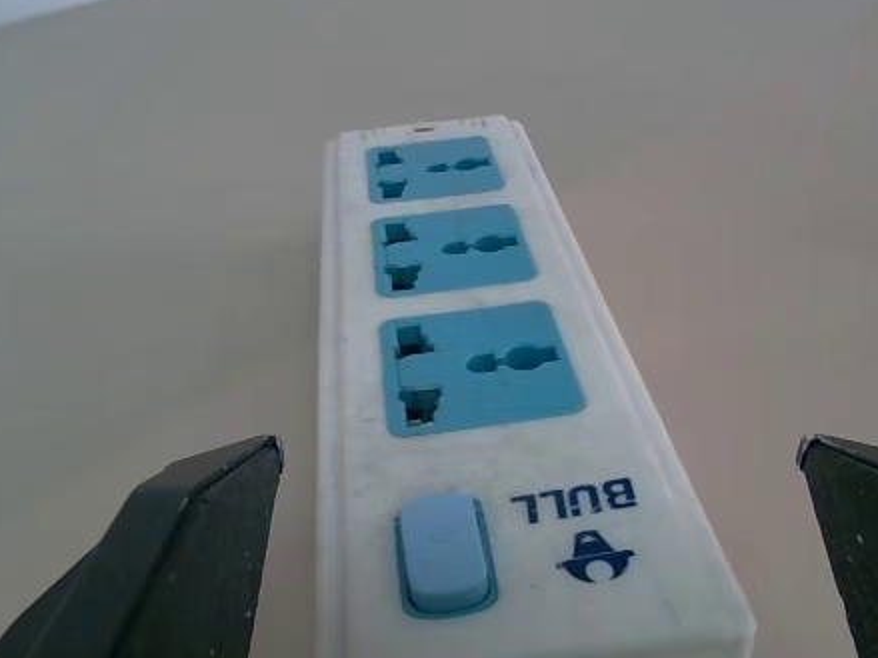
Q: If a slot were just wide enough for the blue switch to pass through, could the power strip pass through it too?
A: no
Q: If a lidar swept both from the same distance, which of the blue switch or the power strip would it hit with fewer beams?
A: the blue switch
